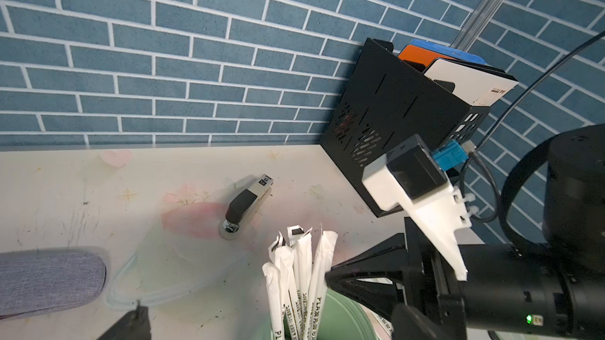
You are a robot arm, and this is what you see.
the grey pouch at pixel (x=17, y=285) side relative to gripper (left/right) = left
end effector advance needed to reach the grey pouch at pixel (x=17, y=285) (centimeters) = 14.2
